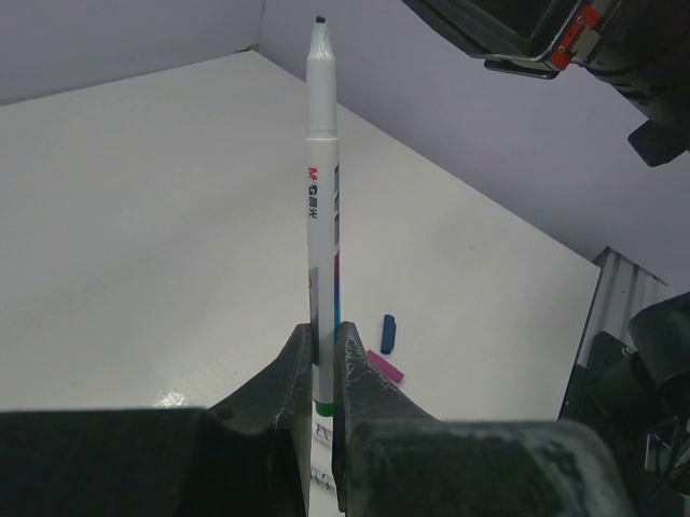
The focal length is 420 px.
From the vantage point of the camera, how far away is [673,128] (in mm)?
205

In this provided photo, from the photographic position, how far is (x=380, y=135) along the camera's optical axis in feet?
2.290

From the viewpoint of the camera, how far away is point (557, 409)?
1.394 ft

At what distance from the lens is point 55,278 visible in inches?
14.30

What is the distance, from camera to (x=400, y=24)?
0.659m

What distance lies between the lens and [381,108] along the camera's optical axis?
74.3cm

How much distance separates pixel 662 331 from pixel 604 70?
0.278 m

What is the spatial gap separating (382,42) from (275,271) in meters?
0.467

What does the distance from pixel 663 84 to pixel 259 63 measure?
705 mm

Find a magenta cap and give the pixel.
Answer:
(385, 367)

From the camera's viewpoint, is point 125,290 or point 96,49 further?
point 96,49

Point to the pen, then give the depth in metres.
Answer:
(321, 194), 0.126 metres

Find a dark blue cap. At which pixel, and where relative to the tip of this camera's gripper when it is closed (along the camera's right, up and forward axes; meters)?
(387, 333), offset (0.045, -0.046, 0.271)

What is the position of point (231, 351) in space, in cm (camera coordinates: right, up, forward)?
(-10.4, -7.8, 36.5)

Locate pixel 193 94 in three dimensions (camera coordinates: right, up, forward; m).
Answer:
(-0.234, 0.251, 0.621)

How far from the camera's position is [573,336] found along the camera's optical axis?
0.504 m

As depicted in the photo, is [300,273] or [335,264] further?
[300,273]

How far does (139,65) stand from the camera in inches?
25.59

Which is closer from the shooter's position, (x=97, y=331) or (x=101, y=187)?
(x=97, y=331)

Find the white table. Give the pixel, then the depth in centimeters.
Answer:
(141, 215), 43.7 centimeters

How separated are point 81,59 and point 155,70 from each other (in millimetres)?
123
